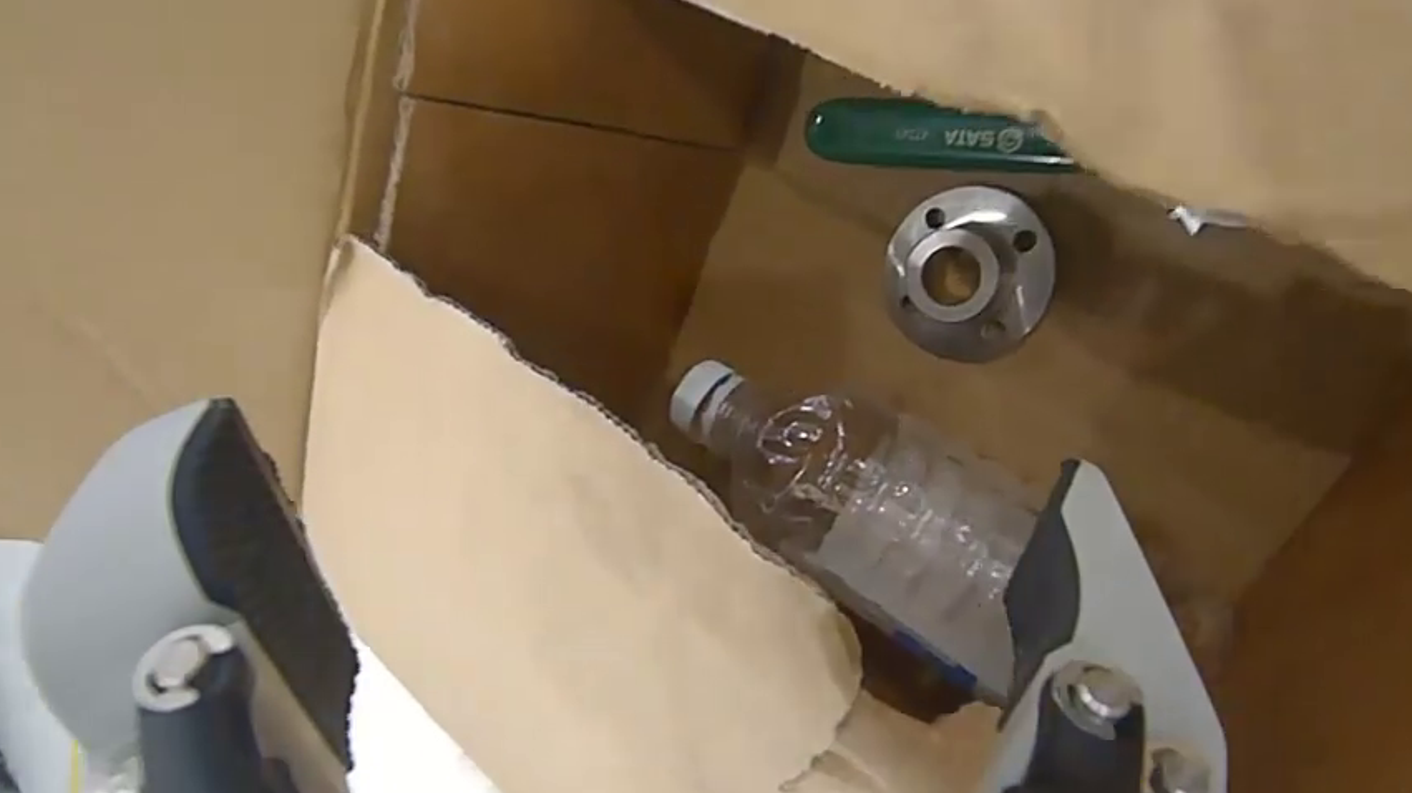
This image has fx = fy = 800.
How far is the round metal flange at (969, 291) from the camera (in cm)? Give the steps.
True size ≈ 6.0 cm
Opposite edges: (969, 183), (969, 362)
Size in pixels = 362 − 183 = 179 px
Depth = focal length × true size / size in pixels = 800 × 6.0 / 179 = 26.8 cm
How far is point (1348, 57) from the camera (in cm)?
10.4
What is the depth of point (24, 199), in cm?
18.5
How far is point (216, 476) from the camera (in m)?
0.096
